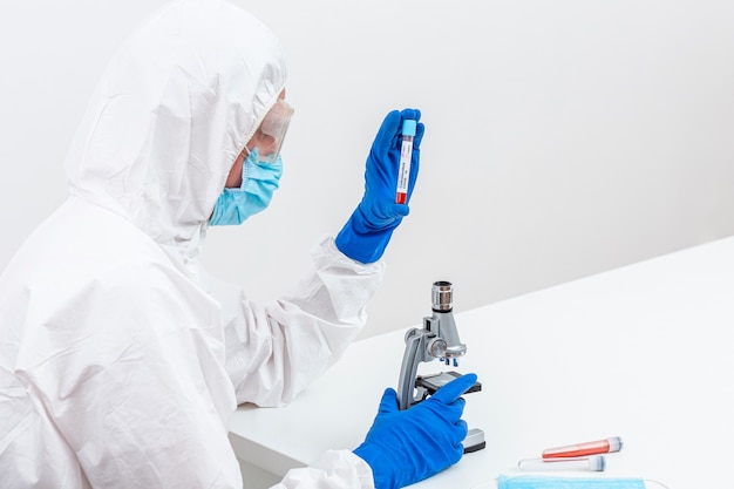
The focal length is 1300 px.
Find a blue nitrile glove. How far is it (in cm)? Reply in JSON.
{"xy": [381, 191], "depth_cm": 156.6}
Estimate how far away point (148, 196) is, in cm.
134.9
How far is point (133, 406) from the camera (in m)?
1.24
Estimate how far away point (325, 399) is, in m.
1.57
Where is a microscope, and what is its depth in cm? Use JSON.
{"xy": [432, 350], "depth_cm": 142.8}
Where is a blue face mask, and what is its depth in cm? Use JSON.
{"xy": [247, 192], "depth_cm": 150.0}
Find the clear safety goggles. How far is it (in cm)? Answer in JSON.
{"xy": [272, 131], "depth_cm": 150.3}
